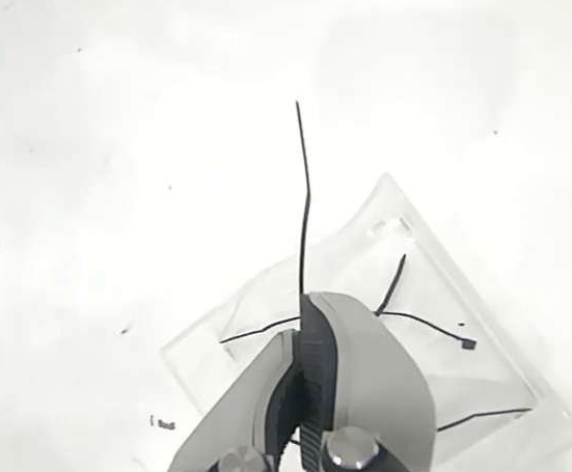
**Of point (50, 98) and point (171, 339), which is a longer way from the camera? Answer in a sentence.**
Point (50, 98) is the more distant one.

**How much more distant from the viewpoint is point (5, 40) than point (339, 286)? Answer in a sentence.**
The gap is 58 mm.

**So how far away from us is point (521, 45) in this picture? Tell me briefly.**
Roughly 176 mm from the viewpoint.

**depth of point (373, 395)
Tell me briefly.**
About 98 mm.

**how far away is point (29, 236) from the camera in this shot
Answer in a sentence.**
That's 225 mm.

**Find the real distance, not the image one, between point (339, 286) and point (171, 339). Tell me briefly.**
72 mm or so.

